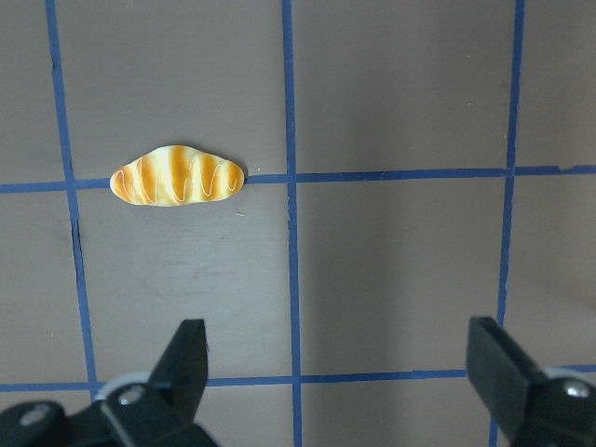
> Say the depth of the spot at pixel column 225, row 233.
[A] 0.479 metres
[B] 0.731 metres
[A]
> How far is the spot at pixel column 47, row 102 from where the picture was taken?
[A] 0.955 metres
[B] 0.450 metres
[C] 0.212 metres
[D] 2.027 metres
[B]
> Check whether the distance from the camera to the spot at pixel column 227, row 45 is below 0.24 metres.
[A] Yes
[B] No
[B]
